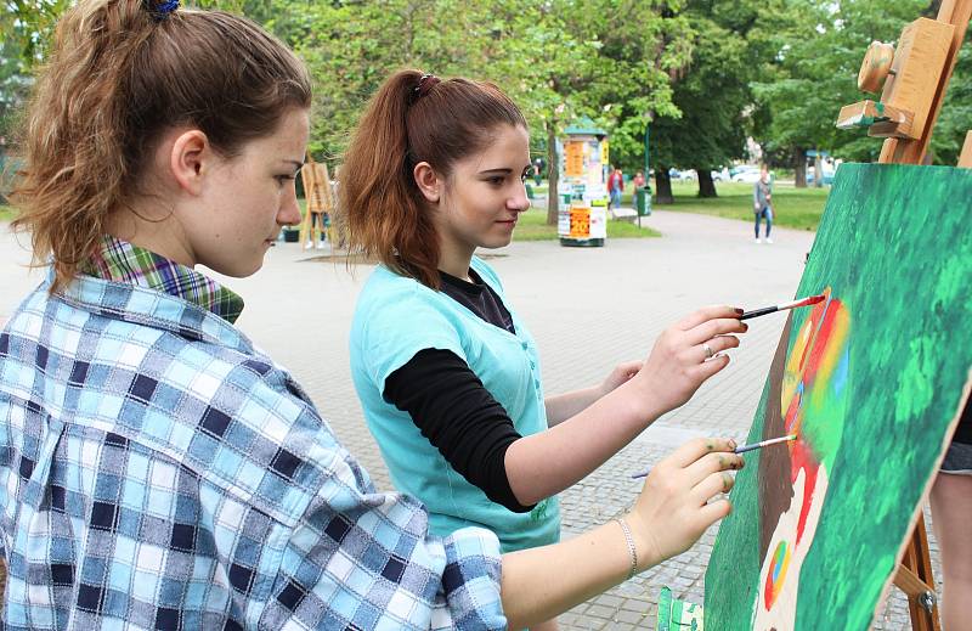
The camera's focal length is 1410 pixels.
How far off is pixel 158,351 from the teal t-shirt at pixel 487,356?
0.55 m
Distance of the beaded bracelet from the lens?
1.48 m
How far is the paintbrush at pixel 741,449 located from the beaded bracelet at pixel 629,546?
0.20 m
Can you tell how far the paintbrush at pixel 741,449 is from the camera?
1.59 m
